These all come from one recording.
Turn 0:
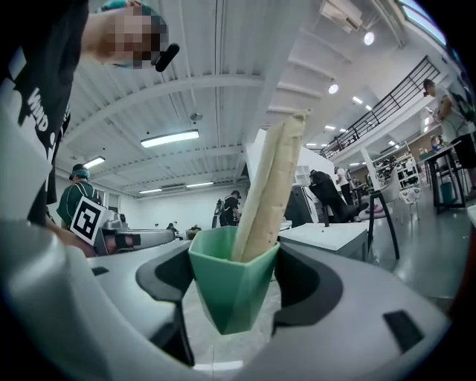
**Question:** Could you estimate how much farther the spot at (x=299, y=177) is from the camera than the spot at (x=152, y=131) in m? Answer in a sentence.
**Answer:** Relative to the camera, the spot at (x=299, y=177) is deeper than the spot at (x=152, y=131) by 1.42 meters.

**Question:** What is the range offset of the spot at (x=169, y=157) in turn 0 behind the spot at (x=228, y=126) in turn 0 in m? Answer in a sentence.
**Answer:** Relative to the spot at (x=228, y=126) in turn 0, the spot at (x=169, y=157) in turn 0 is further back by 0.53 meters.

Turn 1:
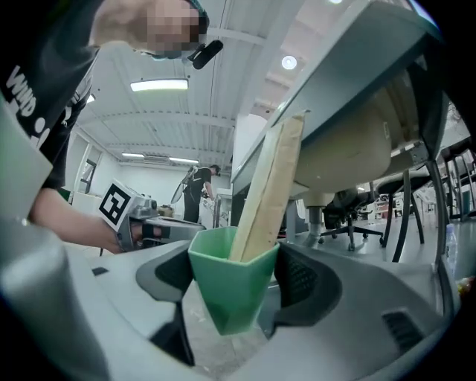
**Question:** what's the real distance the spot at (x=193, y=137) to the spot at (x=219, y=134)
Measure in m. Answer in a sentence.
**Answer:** The distance of the spot at (x=193, y=137) from the spot at (x=219, y=134) is about 0.87 meters.

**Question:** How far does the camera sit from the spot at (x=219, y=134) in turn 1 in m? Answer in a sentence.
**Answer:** Looking through the camera, the spot at (x=219, y=134) in turn 1 is about 3.20 meters away.

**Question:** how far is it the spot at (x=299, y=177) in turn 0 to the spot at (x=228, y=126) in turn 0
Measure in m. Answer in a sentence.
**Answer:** The direct distance between the spot at (x=299, y=177) in turn 0 and the spot at (x=228, y=126) in turn 0 works out to 2.56 meters.

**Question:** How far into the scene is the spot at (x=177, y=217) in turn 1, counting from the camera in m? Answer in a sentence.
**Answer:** The camera sees the spot at (x=177, y=217) in turn 1 at a depth of 4.39 meters.

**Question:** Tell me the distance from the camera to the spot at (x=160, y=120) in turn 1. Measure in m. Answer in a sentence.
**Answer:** Relative to the camera, the spot at (x=160, y=120) in turn 1 sits at a depth of 2.30 meters.

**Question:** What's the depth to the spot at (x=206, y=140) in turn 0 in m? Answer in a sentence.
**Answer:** Measured from the camera, the spot at (x=206, y=140) in turn 0 is 2.60 meters away.

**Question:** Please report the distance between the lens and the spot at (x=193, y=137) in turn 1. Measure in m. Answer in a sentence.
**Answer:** The spot at (x=193, y=137) in turn 1 appears at a camera distance of 3.34 meters.

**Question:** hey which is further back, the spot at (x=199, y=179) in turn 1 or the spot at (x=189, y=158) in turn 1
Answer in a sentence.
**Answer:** Of the spot at (x=199, y=179) in turn 1 and the spot at (x=189, y=158) in turn 1, the one farther from the camera is the spot at (x=189, y=158) in turn 1.

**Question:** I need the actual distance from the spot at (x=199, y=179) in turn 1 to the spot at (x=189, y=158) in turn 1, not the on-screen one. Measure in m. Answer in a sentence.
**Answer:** The actual distance between the spot at (x=199, y=179) in turn 1 and the spot at (x=189, y=158) in turn 1 is close to 2.68 meters.

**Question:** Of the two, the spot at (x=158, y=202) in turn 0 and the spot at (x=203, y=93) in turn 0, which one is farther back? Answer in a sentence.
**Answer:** Between the spot at (x=158, y=202) in turn 0 and the spot at (x=203, y=93) in turn 0, the object deeper in the scene is the spot at (x=158, y=202) in turn 0.

